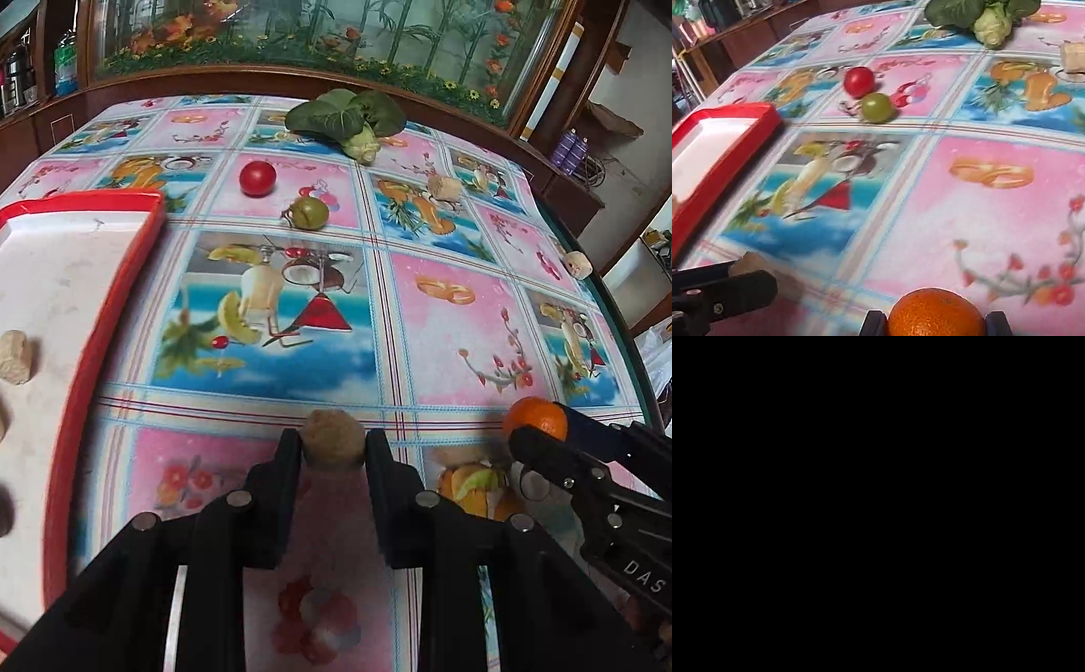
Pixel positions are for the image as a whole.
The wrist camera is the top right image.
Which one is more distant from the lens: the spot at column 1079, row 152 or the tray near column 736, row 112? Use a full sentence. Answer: In this photo, of the spot at column 1079, row 152 and the tray near column 736, row 112, the more distant one is the tray near column 736, row 112.
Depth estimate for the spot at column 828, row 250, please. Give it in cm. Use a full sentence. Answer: In this image, the depth of the spot at column 828, row 250 is roughly 19.6cm.
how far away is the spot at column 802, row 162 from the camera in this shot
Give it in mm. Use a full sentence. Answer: The distance between the lens and the spot at column 802, row 162 is 276mm.
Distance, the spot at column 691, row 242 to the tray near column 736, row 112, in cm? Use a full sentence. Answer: The straight-line distance between the spot at column 691, row 242 and the tray near column 736, row 112 is 16.9cm.
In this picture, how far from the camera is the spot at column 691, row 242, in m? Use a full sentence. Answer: The range from the camera to the spot at column 691, row 242 is 0.255m.
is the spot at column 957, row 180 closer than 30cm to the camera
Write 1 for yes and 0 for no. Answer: 1
